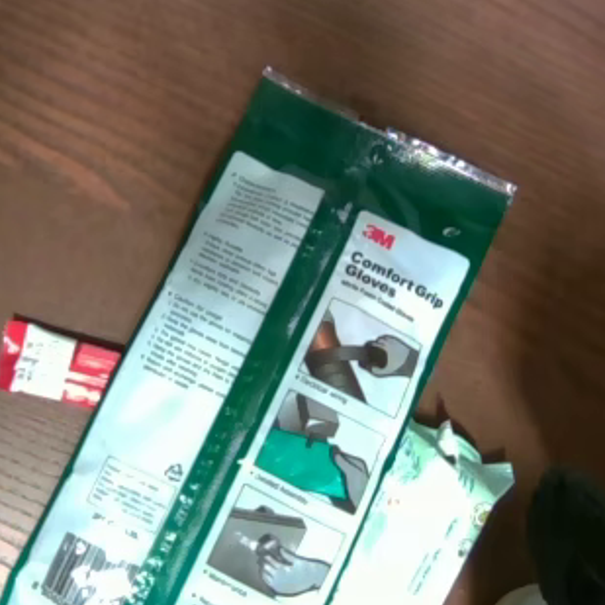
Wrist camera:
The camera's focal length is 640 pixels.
Say the green glove package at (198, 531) is blown leftward. Does it drift toward the edge or the middle of the image?
the edge
One statement says the green glove package is right of the image centre; another says it is left. Which should be rejected, the first or the second?
the first
